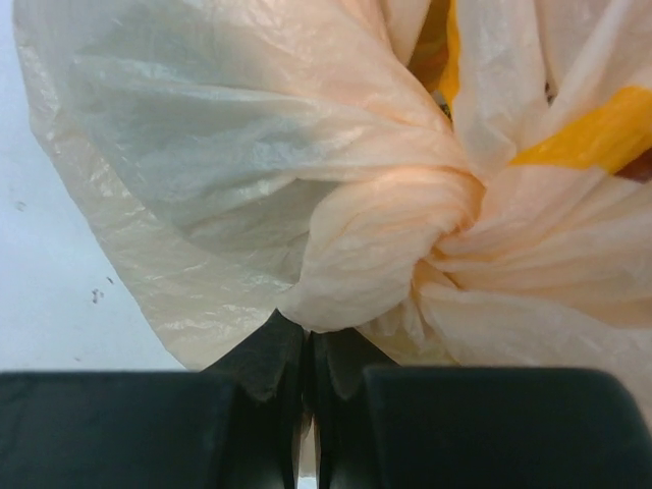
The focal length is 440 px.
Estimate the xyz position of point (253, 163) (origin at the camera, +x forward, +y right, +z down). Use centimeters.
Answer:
(12.0, -2.0, -2.2)

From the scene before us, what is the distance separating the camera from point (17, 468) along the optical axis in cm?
2.8

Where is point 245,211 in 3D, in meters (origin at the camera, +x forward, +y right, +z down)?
(0.132, -0.024, -0.010)

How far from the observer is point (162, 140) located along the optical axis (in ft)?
0.426

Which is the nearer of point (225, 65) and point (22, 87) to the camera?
point (225, 65)

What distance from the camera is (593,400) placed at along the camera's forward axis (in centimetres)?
3.2

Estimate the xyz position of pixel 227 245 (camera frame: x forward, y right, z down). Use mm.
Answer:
(144, -32, 0)

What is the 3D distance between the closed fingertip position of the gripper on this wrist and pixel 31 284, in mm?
231

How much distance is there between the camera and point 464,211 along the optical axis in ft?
0.378

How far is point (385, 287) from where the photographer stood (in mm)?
106

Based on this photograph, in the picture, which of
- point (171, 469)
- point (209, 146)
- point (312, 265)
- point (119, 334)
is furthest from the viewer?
point (119, 334)

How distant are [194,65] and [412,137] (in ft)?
0.203

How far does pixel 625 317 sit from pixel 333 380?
98 mm

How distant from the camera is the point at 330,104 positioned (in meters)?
0.111

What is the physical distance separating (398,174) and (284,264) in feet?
0.169

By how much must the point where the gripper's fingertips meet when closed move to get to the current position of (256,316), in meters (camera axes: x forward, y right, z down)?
(0.007, -0.019, 0.007)

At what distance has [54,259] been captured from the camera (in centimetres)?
27.3

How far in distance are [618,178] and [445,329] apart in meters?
0.064

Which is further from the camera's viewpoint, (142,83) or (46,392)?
(142,83)

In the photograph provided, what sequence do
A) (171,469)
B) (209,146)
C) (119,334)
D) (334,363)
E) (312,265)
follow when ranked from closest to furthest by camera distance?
1. (171,469)
2. (334,363)
3. (312,265)
4. (209,146)
5. (119,334)

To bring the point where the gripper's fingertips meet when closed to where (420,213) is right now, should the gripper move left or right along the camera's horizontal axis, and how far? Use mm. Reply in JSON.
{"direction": "right", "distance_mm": 29}

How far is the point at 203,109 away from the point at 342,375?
8.3cm

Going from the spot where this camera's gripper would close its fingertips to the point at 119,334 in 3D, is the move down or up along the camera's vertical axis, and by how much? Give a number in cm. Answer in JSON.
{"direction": "down", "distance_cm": 3.5}

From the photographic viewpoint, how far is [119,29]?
4.76 inches

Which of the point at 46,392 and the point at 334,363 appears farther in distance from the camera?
the point at 334,363

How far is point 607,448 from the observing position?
29 millimetres
